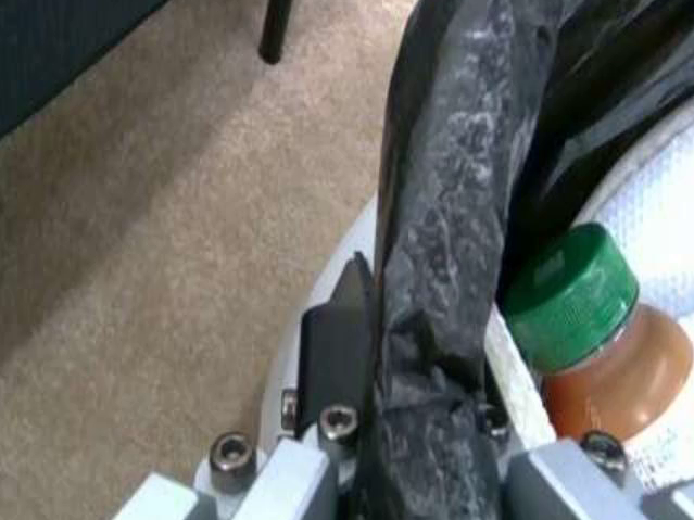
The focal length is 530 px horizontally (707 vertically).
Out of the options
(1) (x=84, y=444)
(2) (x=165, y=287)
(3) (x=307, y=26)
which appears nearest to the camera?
(1) (x=84, y=444)

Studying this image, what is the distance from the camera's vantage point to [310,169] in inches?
21.32

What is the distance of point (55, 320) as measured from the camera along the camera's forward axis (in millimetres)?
401

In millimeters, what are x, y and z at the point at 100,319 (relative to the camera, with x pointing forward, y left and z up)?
(414, 196, -36)

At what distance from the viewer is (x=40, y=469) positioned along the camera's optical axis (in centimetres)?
36.0

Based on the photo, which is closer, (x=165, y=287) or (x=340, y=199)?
(x=165, y=287)

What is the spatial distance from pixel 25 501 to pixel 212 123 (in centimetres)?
29.7

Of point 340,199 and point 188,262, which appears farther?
point 340,199

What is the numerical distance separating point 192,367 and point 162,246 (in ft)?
0.285

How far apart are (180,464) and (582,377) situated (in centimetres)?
31.7

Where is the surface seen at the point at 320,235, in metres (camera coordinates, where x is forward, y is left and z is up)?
(0.516, 0.025, 0.018)

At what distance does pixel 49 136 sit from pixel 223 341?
20.4 cm

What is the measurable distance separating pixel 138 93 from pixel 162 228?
0.373 ft

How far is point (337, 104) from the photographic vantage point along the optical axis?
23.18 inches

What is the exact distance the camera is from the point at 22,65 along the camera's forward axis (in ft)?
0.784

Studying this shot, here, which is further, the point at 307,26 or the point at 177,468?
the point at 307,26

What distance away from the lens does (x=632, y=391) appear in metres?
0.156

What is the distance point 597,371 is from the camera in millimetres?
161

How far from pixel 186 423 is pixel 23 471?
0.113 m

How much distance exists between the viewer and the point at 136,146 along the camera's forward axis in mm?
484

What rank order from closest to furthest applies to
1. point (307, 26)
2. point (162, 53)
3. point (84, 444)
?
point (84, 444)
point (162, 53)
point (307, 26)

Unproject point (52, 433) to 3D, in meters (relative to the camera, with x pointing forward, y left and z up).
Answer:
(0.371, 0.212, -0.094)

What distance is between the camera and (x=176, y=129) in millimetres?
505
